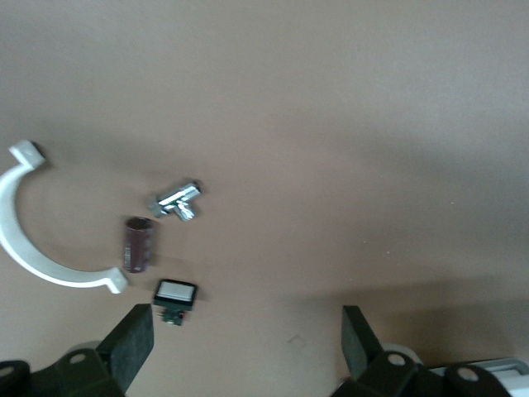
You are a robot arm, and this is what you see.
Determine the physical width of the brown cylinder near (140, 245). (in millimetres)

34mm.

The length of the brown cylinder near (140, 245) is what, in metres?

0.067m.

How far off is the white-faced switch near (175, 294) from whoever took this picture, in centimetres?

39.6cm.

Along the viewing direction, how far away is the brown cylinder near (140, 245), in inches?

14.5in.

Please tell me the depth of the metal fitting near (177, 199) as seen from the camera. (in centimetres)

35.2cm.

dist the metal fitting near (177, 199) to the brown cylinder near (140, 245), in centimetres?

7.2cm.

